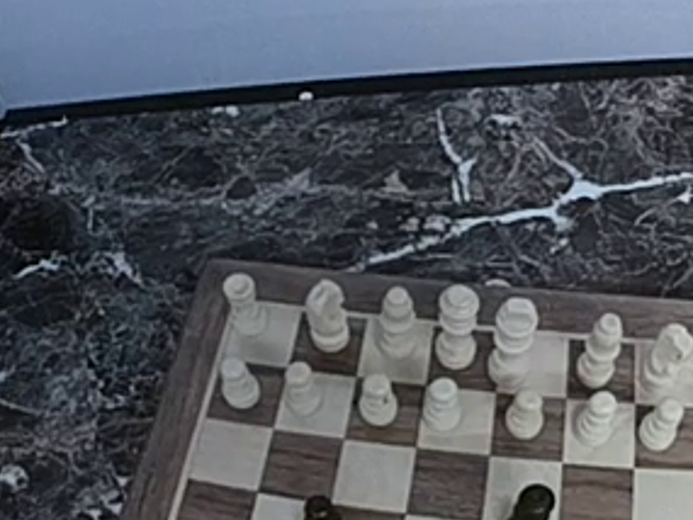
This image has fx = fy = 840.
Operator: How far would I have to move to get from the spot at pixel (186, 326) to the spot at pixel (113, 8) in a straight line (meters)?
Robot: 0.221 m
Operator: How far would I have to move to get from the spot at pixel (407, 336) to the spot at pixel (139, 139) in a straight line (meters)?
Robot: 0.231 m
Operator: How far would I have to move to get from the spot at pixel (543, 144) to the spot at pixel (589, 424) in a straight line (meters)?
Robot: 0.193 m
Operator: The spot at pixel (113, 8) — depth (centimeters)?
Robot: 48.5 cm
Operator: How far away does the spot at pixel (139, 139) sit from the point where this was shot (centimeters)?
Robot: 49.5 cm
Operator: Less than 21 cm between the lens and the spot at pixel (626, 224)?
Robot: no
